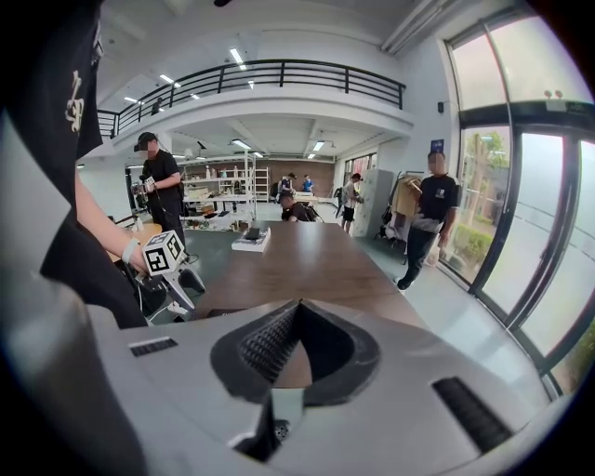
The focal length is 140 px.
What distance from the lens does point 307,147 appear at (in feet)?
14.96

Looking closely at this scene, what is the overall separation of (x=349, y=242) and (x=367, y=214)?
2.85 meters

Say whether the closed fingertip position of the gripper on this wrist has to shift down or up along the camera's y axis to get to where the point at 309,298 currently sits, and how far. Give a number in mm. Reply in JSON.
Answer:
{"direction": "down", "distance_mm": 185}

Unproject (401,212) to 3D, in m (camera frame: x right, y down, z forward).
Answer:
(1.912, -0.415, 2.305)

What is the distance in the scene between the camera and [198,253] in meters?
2.11

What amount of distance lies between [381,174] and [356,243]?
2862mm

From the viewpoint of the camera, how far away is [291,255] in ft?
2.52

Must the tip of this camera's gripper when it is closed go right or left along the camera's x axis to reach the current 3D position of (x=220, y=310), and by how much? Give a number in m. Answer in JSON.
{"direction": "left", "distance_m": 0.256}

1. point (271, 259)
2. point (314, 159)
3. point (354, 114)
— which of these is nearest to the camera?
point (271, 259)

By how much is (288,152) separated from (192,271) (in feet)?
17.69

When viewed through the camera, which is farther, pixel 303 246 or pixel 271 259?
pixel 303 246

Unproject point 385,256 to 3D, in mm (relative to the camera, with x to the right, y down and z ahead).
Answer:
(1595, 405, 2371)

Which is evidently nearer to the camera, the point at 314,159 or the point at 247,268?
the point at 247,268

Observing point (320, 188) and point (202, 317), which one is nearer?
point (202, 317)

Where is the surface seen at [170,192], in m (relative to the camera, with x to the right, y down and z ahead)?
(-1.469, -0.473, 1.235)

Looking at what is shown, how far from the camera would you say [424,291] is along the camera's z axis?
147.8cm

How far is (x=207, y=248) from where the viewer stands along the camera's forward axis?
2.29 meters

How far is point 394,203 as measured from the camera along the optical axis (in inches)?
92.44

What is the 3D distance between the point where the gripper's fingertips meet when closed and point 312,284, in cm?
49.0

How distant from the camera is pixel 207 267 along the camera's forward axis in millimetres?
1787

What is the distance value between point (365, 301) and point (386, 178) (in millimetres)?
3422

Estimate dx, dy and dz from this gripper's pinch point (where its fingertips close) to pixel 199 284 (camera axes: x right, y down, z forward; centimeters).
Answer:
(-27.1, 8.5, 22.4)

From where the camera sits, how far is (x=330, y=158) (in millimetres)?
5003

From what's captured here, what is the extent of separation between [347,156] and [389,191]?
2.86m

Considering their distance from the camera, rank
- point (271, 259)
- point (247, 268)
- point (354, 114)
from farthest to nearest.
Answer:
point (354, 114)
point (271, 259)
point (247, 268)

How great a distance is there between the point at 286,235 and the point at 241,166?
16.687 feet

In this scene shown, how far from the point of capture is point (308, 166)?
5.04 meters
